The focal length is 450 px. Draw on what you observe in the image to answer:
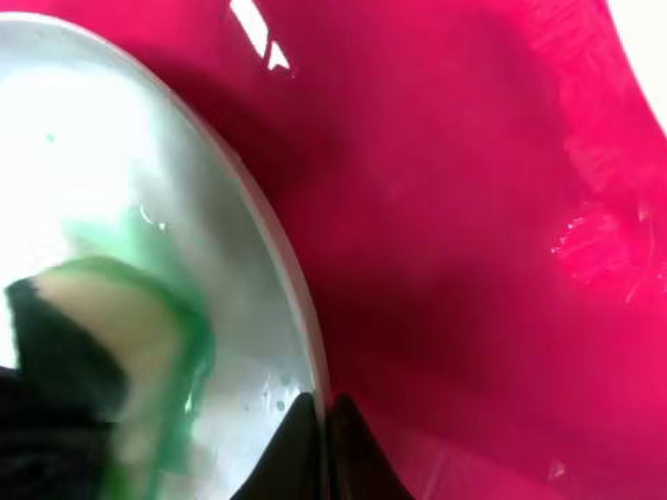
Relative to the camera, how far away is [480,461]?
0.097 metres

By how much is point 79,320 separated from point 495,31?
0.107 meters

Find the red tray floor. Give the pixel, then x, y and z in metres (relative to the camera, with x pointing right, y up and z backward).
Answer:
(606, 238), at (0.048, 0.002, -0.080)

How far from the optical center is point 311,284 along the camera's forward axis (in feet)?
0.343

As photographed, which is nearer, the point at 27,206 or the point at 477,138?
the point at 477,138

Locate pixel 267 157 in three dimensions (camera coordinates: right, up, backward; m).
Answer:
(-0.016, 0.022, -0.105)

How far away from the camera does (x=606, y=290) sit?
82 mm

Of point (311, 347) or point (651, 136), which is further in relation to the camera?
point (311, 347)

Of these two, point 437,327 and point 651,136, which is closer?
point 651,136

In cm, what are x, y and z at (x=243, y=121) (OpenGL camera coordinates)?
(-2.1, 3.1, -10.6)

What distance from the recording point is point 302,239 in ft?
0.343

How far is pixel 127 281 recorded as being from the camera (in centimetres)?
11.0

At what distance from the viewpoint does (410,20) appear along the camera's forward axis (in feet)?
0.288

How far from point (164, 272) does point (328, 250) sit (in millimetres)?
41

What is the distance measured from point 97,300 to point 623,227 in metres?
0.111

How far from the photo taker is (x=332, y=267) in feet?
0.337

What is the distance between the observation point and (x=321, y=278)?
10.4cm

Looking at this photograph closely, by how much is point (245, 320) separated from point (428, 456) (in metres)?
0.051
